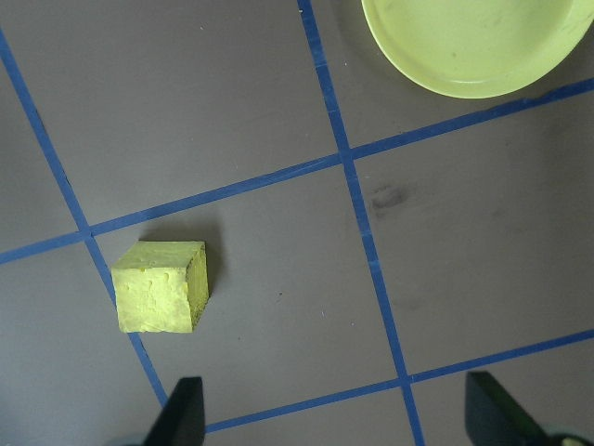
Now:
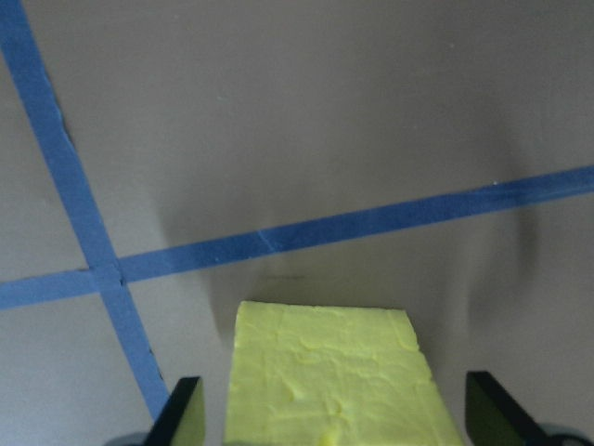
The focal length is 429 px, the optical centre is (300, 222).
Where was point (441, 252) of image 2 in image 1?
[215, 215]
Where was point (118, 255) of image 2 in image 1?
[89, 225]
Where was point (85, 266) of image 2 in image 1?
[78, 230]
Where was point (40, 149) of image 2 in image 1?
[59, 187]
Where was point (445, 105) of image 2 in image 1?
[199, 158]
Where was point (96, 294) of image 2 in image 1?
[83, 241]
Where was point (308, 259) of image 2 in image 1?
[162, 221]
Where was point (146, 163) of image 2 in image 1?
[96, 189]
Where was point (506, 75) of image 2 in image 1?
[218, 146]
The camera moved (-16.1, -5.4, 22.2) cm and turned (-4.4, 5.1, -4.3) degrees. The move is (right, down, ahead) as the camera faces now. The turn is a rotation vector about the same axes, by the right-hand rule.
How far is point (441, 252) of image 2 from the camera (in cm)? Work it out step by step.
Same point in image 1: (215, 215)
Lens distortion: small
Without the rotation = (215, 215) rotated by (4.4, -5.1, 4.3) degrees = (176, 173)
Disparity in x = 176 - 441 = -265 px
Pixels from centre = 176 - 300 = -124 px
Depth = (focal length * move right - pixels from centre * move ahead) / disparity = (429 * (-16.1) - (-124) * 22.2) / (-265) = (-6906.9 - (-2752.8)) / (-265) = -4154.1 / (-265) = 15.7 cm
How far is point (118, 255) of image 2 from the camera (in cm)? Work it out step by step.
Same point in image 1: (89, 225)
Lens distortion: small
Without the rotation = (89, 225) rotated by (4.4, -5.1, 4.3) degrees = (40, 173)
Disparity in y = 173 - 255 = -82 px
Pixels from centre = 173 - 222 = -49 px
Depth = (focal length * move down - pixels from centre * move ahead) / disparity = (429 * (-5.4) - (-49) * 22.2) / (-82) = (-2316.6 - (-1087.8)) / (-82) = -1228.8 / (-82) = 15.0 cm
